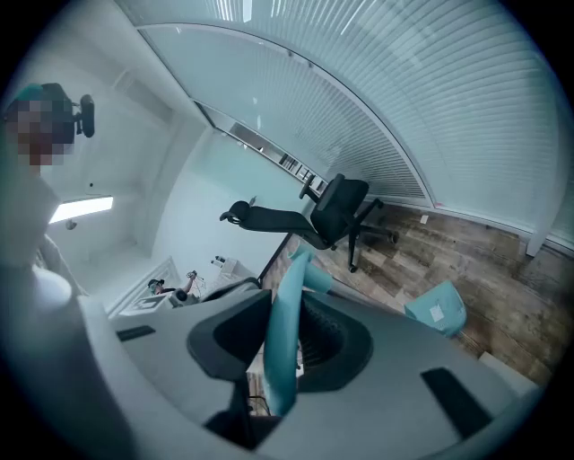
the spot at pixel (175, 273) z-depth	7.7 ft
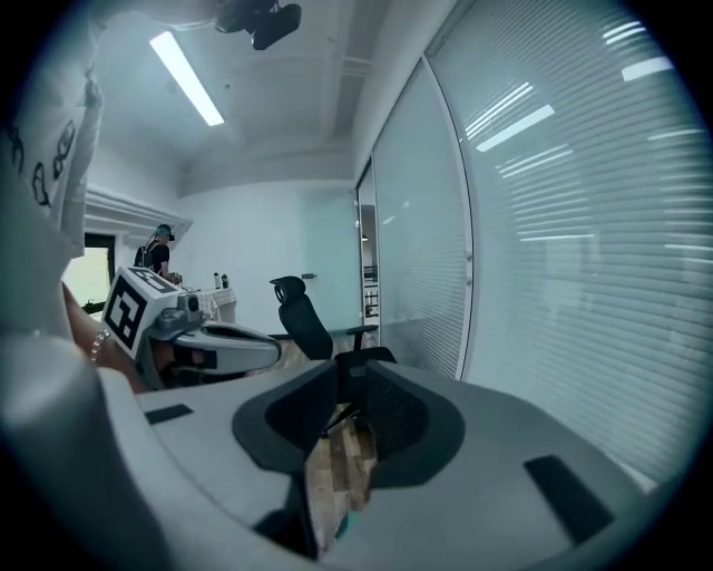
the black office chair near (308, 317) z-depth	3.5 ft
